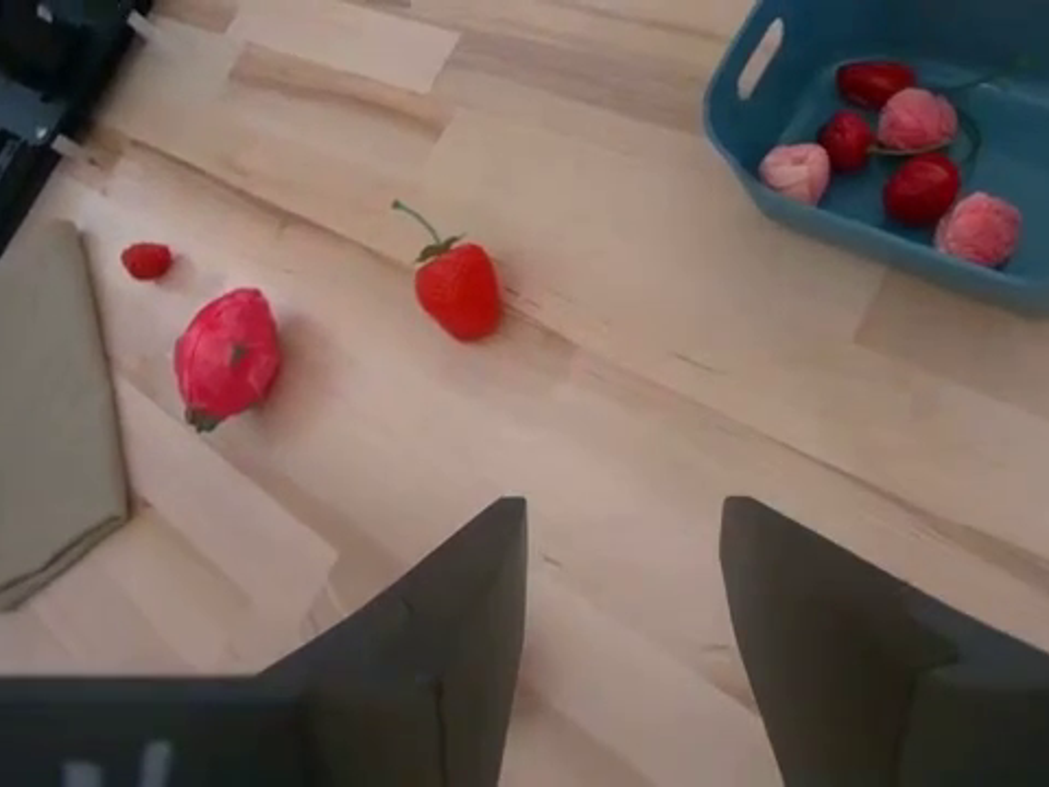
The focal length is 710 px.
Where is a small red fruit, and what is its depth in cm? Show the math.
Location: (925, 184)
Endpoints: (900, 168), (945, 213)
Span in the image = √((945 − 900)² + (213 − 168)²) = 64 px
Physical span ≈ 2.3 cm
Depth = focal length × physical span ÷ span in the image = 710 × 2.3 ÷ 64 = 25.5 cm
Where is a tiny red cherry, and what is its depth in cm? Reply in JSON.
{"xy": [147, 261], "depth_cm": 43.8}
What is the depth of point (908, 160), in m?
0.261
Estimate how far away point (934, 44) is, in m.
0.278
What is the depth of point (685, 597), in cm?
27.1
